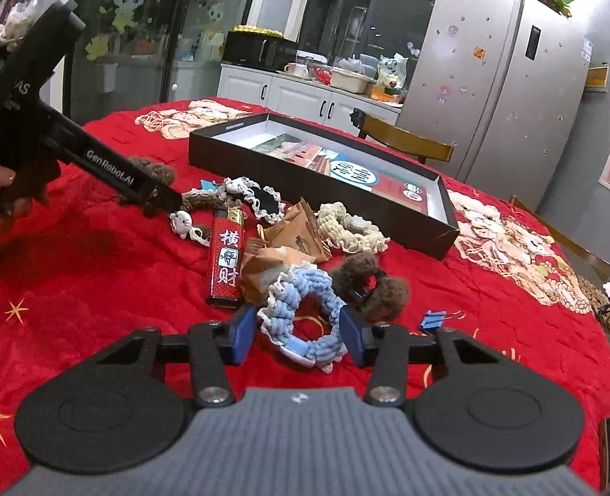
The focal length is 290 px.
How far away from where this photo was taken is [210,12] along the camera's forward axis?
153.6 cm

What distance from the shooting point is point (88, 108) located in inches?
46.00

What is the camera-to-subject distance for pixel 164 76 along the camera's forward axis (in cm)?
154.5

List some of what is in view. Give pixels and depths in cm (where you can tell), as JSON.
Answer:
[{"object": "small blue binder clip", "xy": [436, 322]}, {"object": "red lighter", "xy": [224, 261], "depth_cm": 19.0}, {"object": "black-and-white lace scrunchie", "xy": [257, 198]}, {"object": "cream scrunchie", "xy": [351, 229]}, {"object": "light blue crocheted scrunchie", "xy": [308, 308], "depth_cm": 19.1}]

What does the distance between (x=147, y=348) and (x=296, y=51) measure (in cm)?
238.1

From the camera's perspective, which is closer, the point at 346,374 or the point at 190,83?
the point at 346,374

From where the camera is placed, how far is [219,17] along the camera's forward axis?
163.8 centimetres

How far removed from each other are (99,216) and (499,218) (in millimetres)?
612

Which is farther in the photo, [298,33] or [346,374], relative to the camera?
[298,33]

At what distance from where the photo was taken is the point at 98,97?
47.22 inches

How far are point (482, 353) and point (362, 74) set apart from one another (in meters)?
2.038

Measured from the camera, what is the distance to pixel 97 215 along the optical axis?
212 millimetres

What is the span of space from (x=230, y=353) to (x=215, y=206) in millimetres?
194

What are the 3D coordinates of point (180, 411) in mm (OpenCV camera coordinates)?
(-25, 33, 48)

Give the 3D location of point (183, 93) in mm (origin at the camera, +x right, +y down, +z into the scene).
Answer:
(-895, -1133, 1808)

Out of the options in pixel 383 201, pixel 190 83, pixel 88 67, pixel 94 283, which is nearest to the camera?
pixel 94 283

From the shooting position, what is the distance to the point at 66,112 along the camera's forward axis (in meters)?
1.005

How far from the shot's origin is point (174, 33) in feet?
4.502
